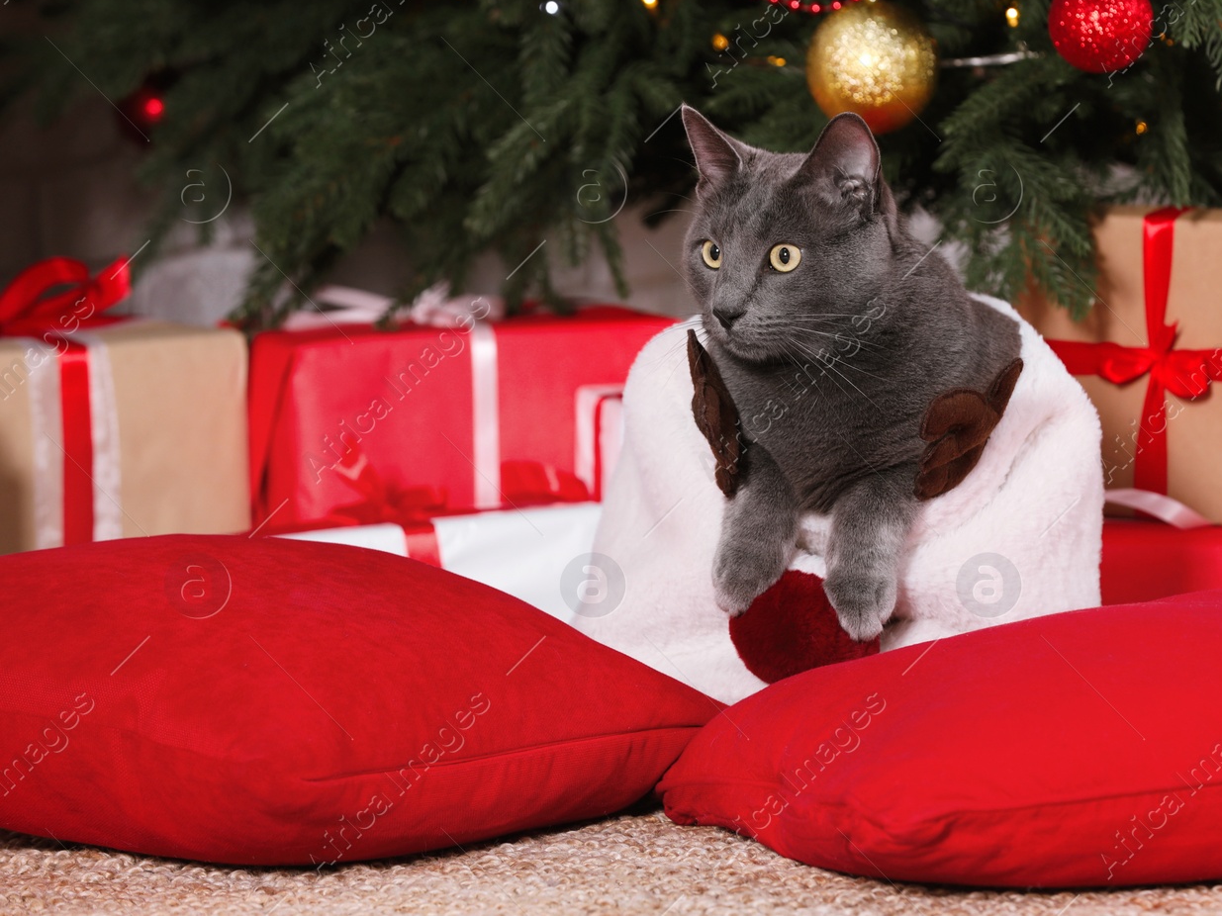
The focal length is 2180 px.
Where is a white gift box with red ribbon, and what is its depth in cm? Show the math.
Position in the image: (495, 549)
Opposite edges: (279, 536), (586, 559)
Apparent span = √((586 - 279)² + (559 - 536)²) = 308 px
Physical span ≈ 23.1 cm
Distance = focal length · physical span / apparent span = 2180 · 23.1 / 308 = 163.5 cm
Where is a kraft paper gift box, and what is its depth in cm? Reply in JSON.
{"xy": [1215, 358], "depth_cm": 160.8}
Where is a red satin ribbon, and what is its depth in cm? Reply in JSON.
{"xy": [1183, 361], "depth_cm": 161.4}
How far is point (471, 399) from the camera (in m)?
1.744
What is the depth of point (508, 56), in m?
1.782
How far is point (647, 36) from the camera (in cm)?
176.6
